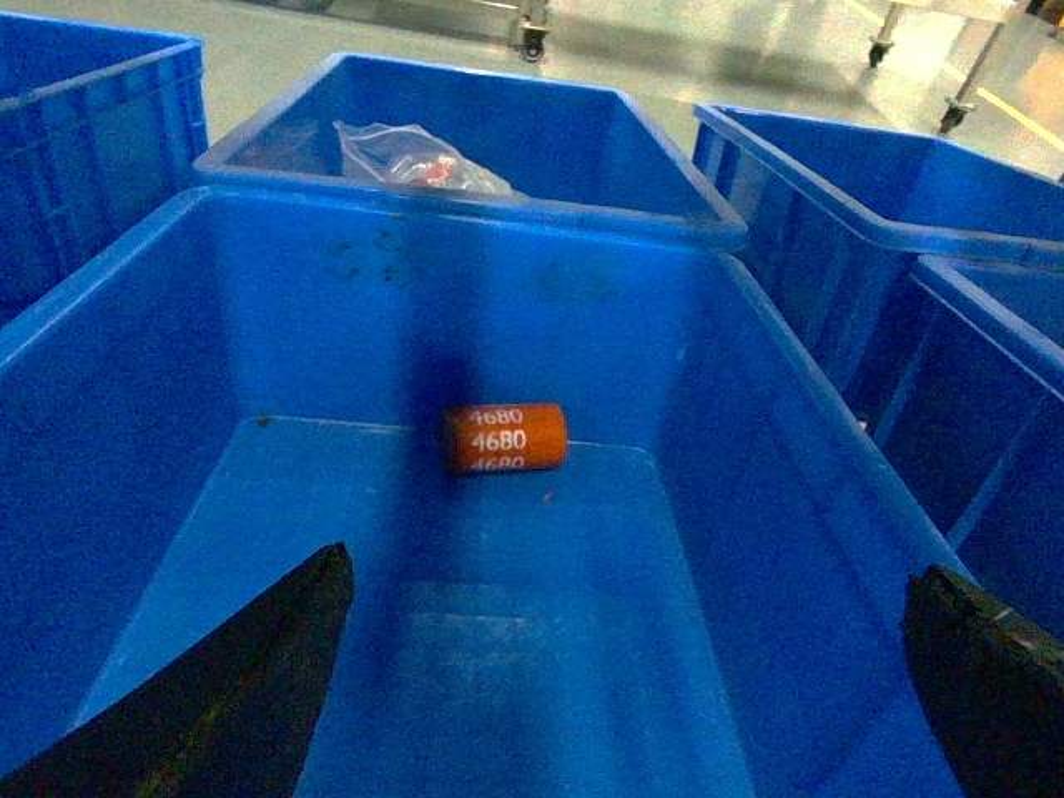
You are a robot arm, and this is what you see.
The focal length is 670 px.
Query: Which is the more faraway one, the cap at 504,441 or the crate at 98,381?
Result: cap
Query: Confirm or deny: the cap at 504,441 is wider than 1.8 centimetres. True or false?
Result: true
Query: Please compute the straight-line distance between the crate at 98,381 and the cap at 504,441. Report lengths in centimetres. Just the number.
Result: 22.7
